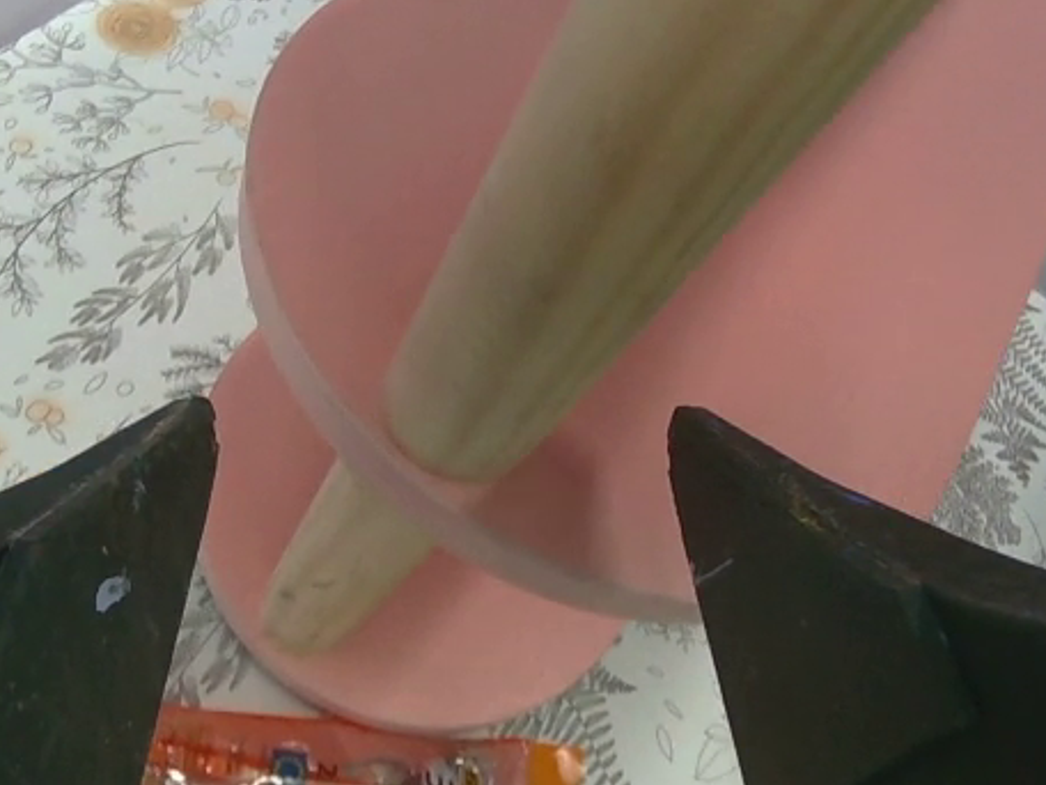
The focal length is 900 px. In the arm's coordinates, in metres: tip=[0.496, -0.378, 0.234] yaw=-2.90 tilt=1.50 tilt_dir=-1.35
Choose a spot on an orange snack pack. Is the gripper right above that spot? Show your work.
Orange snack pack: pixel (239, 783)
Going straight down, the gripper lands at: (439, 424)
Offset right in the image ≈ -0.008 m
Offset up in the image ≈ -0.030 m
Image right, in the arm's axes = (cos(yaw), sin(yaw)) = (cos(-2.90), sin(-2.90)) = (-0.971, -0.239)
Image up, in the arm's axes = (-sin(yaw), cos(yaw)) = (0.239, -0.971)
Move = offset right × image right + offset up × image up = -0.008 × (-0.971, -0.239) + (-0.030) × (0.239, -0.971) = (0.001, 0.031) m
Target = tip + move = (0.496, -0.378) + (0.001, 0.031) = (0.497, -0.347) m
Distance to move = √(0.001² + 0.031²) = 0.031 m
Lined up (within 0.02 m)? 0.031 ≥ 0.02, so no
